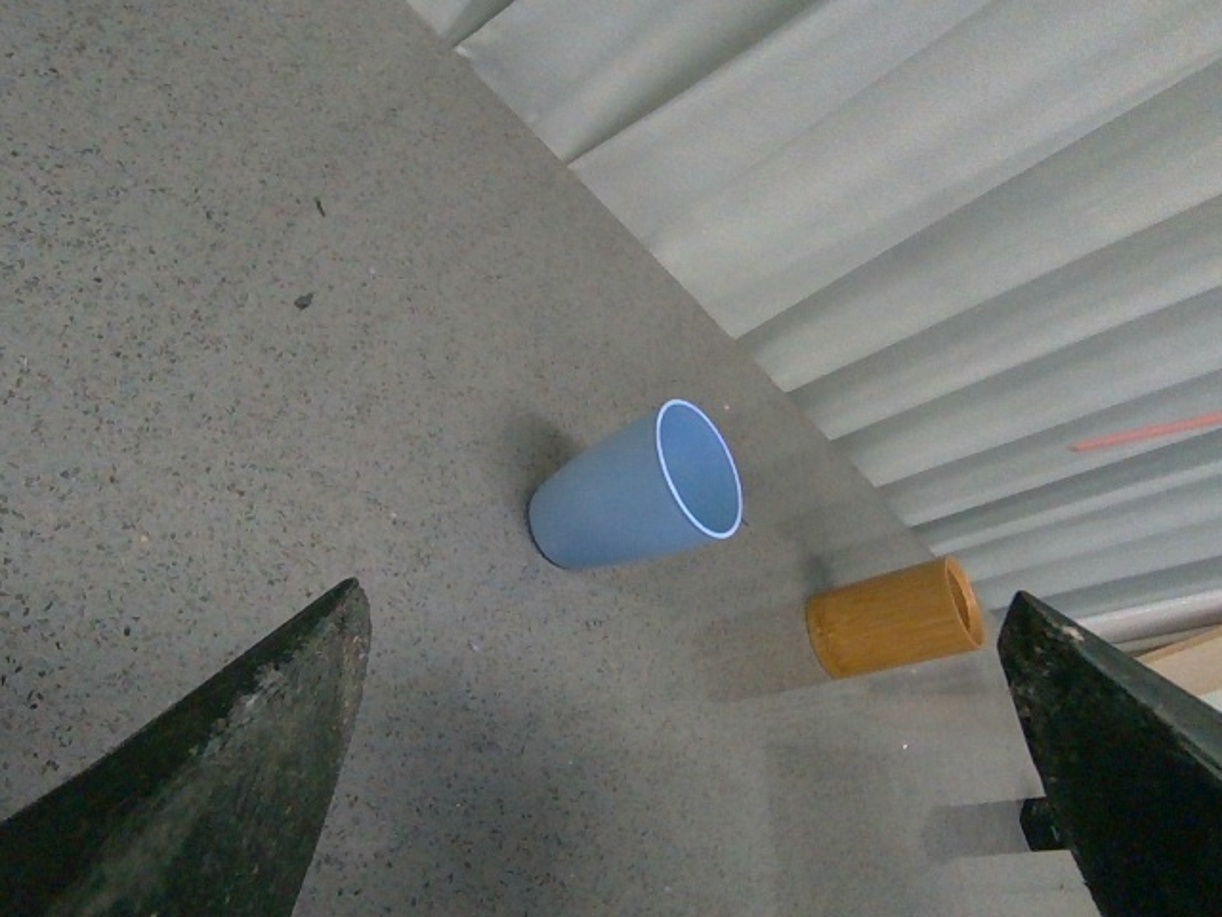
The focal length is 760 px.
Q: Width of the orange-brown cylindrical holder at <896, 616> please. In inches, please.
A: 3.0
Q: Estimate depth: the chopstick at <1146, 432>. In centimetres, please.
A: 86.1
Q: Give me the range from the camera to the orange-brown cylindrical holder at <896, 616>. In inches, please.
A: 24.7
